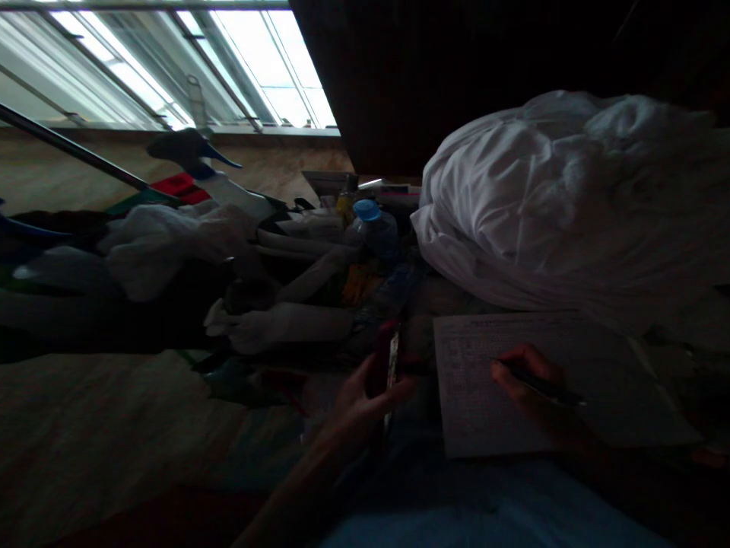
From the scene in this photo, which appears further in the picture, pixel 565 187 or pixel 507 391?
pixel 507 391

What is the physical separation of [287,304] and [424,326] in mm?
220

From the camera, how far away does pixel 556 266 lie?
19.7 centimetres

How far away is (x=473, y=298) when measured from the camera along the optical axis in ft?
1.330

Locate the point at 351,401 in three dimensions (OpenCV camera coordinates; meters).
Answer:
(-0.010, 0.167, 0.252)

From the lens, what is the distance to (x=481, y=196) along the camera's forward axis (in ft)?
0.718

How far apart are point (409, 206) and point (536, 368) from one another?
1.413 ft

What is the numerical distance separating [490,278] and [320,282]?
0.924 feet

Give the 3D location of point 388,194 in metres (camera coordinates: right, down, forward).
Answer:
(0.051, -0.220, 0.503)

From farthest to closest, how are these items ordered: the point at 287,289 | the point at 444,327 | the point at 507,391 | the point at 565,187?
the point at 287,289, the point at 444,327, the point at 507,391, the point at 565,187

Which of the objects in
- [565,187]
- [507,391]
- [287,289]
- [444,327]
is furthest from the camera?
[287,289]

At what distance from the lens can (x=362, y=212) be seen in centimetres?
33.4

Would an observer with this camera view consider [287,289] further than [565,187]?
Yes

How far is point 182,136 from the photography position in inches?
15.72

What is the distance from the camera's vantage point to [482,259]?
12.41 inches

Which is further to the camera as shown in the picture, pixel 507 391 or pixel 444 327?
pixel 444 327

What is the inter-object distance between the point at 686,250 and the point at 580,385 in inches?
9.76

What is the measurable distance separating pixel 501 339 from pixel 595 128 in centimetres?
35.3

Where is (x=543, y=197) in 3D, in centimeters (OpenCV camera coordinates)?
(15.7, -9.2, 18.1)

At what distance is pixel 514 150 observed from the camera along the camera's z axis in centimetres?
20.8

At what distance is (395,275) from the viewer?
389 mm

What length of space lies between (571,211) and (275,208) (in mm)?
486

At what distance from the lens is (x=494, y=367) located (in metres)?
0.261
